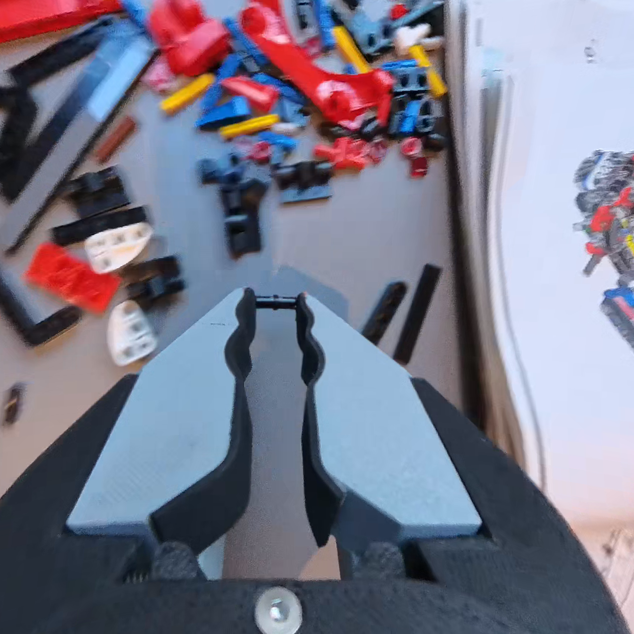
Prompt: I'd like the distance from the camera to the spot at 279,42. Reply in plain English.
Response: Roughly 6.7 inches from the viewpoint.

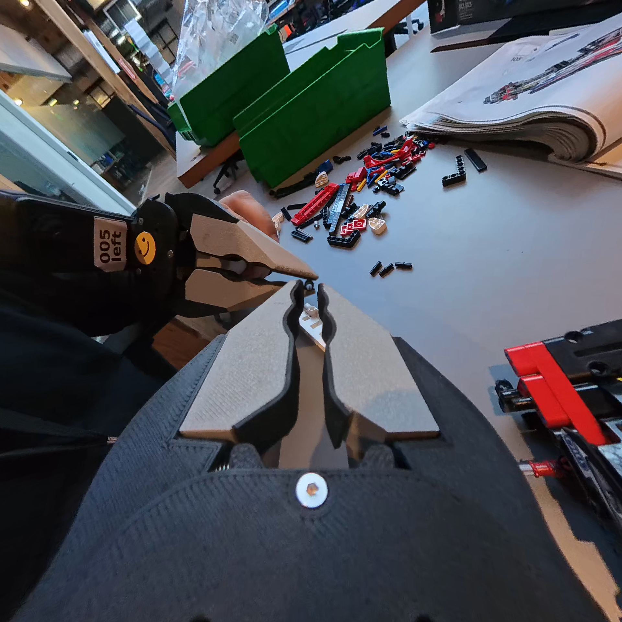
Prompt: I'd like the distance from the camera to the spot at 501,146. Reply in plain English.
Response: Roughly 11.4 inches from the viewpoint.

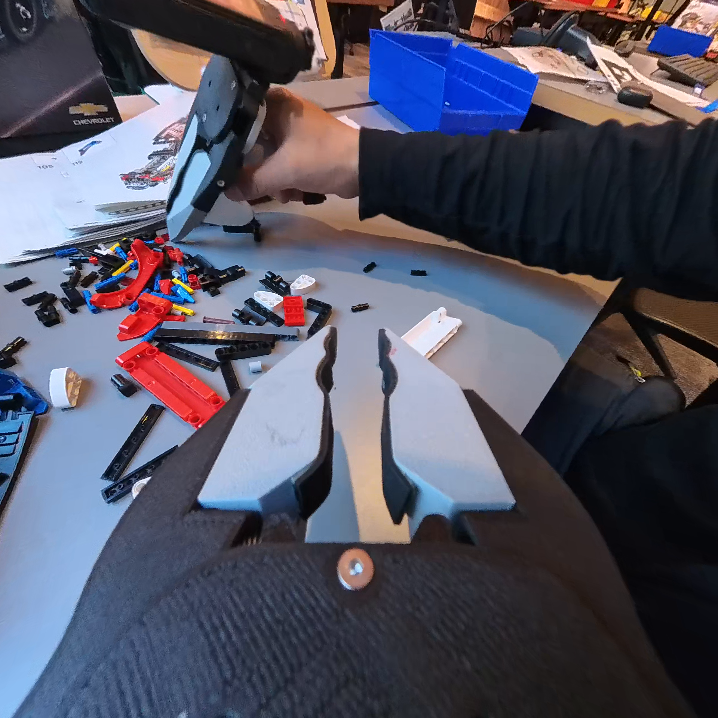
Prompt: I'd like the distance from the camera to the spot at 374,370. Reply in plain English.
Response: Roughly 9.4 inches from the viewpoint.

